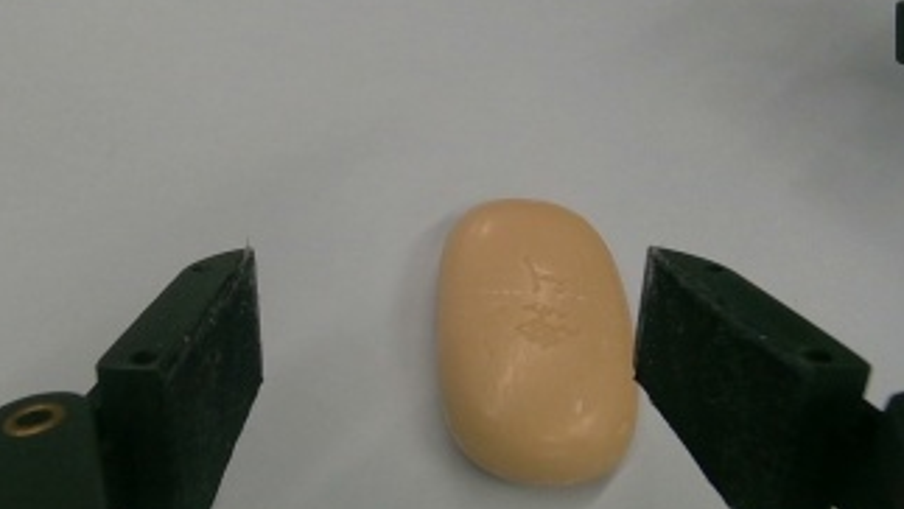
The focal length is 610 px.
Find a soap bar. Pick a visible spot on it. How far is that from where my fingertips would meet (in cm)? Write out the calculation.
Where the fingertips would meet: at (438, 295), depth ≈ 11.4 cm
Soap bar: at (533, 317), depth ≈ 17.1 cm
Forward = object depth − fingertip depth = 17.1 − 11.4 = 5.7 cm
Right of the fingertips ≈ 3.1 cm
Down from the fingertips ≈ 1.0 cm
Straight-line distance = √(forward² + right² + down²) = √(5.7² + 3.1² + 1.0²) = 6.6 cm
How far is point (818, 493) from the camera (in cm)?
6.8
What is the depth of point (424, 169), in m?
0.231
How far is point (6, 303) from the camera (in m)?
0.190
